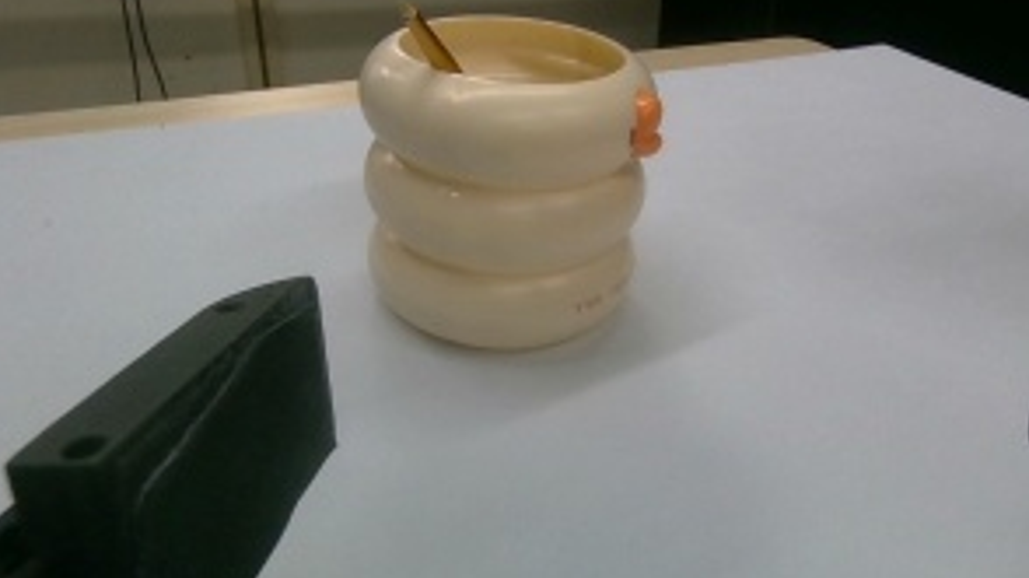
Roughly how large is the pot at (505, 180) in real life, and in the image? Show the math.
Real size ≈ 12.8 cm
Edge pixels: (500, 349), (512, 20)
Size in the image = sqrt((512 - 500)^2 + (349 - 20)^2) = 329 px
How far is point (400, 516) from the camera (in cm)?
21.3
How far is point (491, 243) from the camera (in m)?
0.247
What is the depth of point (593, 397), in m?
0.262
